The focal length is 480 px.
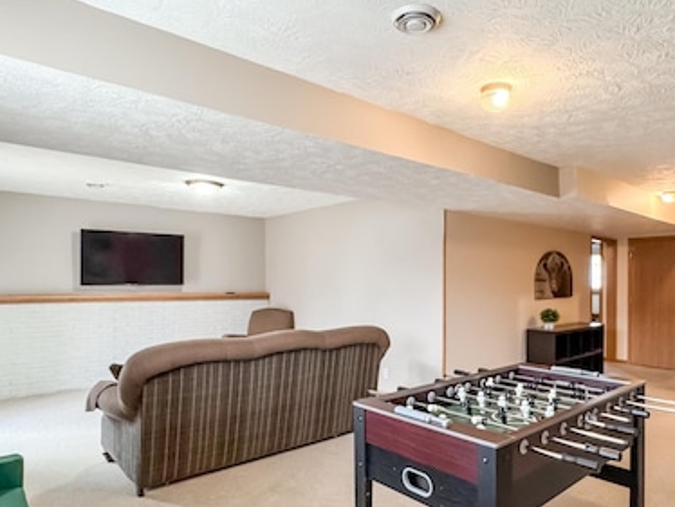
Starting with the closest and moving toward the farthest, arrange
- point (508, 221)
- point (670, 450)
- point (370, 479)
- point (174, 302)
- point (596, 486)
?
point (370, 479) → point (596, 486) → point (670, 450) → point (508, 221) → point (174, 302)

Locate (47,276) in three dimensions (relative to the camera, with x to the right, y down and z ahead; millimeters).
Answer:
(-3267, 298, 5952)

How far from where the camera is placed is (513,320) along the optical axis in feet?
17.9

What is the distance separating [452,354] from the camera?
480 cm

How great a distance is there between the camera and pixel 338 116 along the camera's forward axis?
8.66 feet

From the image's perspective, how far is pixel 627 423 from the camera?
180 cm

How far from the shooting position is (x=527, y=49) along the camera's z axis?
2037mm

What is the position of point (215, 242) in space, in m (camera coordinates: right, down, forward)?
(-1.69, -0.13, 7.17)

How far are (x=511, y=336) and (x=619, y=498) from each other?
2957 mm

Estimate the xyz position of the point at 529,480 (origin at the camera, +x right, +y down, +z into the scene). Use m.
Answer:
(0.66, 0.78, 1.51)

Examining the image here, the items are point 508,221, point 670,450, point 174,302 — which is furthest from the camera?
point 174,302

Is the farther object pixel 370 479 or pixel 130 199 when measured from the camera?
pixel 130 199

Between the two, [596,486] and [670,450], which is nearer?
[596,486]

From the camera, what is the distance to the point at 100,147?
2904mm

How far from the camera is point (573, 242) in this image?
6.44 metres

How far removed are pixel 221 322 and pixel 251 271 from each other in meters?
0.93

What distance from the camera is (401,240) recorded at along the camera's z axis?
17.2 feet

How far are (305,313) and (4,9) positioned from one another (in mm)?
5165

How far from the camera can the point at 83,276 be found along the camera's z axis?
609 cm

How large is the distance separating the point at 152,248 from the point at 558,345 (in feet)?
17.3

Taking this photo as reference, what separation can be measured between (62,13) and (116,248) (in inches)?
186

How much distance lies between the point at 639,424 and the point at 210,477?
2.58 m

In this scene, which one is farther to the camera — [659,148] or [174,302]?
[174,302]
